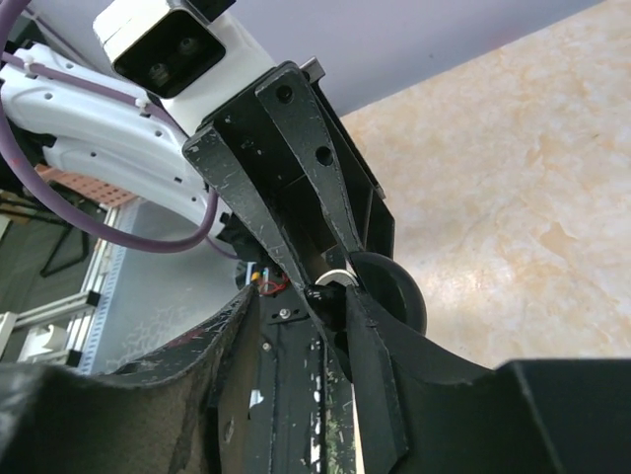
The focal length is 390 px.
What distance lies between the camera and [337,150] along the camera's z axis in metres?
0.19

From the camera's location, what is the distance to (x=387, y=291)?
140mm

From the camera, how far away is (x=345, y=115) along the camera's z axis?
0.73m

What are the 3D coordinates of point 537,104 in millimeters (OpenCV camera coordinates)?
(283, -173, 486)

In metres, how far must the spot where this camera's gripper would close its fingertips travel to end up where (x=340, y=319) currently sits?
0.02

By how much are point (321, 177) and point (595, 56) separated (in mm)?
500

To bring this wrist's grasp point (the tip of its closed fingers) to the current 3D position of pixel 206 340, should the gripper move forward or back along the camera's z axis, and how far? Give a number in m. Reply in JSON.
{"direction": "back", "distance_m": 0.058}

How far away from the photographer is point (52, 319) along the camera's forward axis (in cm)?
80.8

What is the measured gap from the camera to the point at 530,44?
536 mm

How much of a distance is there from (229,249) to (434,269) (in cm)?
34.2

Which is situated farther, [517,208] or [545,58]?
[545,58]

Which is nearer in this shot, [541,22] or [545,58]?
[545,58]

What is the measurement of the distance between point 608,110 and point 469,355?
1.059 ft

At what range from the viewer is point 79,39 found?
63.4 cm

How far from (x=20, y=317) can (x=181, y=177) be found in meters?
0.75

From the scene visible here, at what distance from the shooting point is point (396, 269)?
5.48 inches

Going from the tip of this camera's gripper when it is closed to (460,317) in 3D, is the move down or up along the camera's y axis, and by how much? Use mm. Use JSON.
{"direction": "down", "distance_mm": 63}

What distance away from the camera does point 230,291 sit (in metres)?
0.60

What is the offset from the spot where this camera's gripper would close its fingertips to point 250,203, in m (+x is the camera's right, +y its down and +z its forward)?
(-0.027, -0.037, 0.035)

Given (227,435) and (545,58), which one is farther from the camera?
(545,58)

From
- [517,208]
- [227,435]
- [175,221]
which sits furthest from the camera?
[175,221]

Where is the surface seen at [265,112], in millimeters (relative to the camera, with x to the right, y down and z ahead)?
(-24, -61, 185)

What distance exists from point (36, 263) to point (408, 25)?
302.3cm

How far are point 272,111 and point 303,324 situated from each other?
37.5cm

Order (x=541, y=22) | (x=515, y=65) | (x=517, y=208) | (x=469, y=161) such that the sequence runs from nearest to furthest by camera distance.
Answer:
1. (x=517, y=208)
2. (x=469, y=161)
3. (x=515, y=65)
4. (x=541, y=22)

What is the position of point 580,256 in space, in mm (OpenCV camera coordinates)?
(264, 16, 381)

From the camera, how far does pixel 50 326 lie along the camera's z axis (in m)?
0.79
